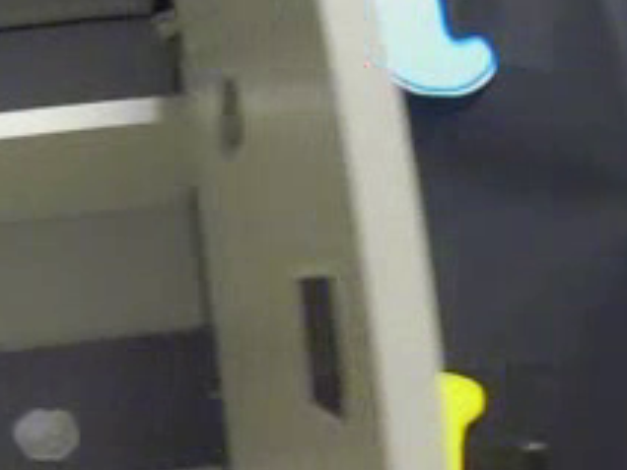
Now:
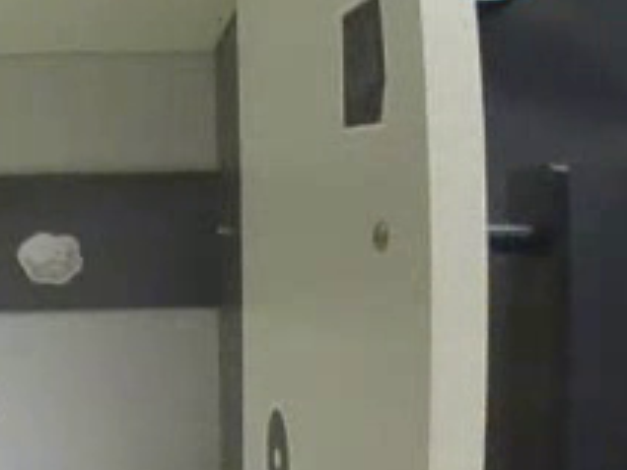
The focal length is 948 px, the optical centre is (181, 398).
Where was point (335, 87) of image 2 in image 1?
[297, 370]
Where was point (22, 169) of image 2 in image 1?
[7, 346]
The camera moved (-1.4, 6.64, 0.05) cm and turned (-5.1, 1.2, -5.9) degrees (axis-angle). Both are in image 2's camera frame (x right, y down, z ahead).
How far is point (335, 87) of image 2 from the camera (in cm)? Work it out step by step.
Same point in image 1: (297, 370)
Lens distortion: too large to triangulate
Estimated depth ≈ 25.4 cm
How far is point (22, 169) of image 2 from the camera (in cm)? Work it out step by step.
Same point in image 1: (7, 346)
Lens distortion: too large to triangulate
Estimated depth ≈ 62.2 cm
